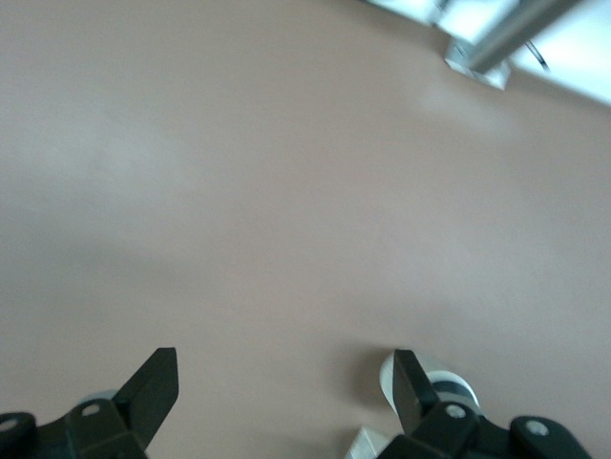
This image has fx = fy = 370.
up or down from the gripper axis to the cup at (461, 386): down
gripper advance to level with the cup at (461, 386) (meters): 0.220
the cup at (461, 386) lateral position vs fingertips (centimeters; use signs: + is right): 17.4
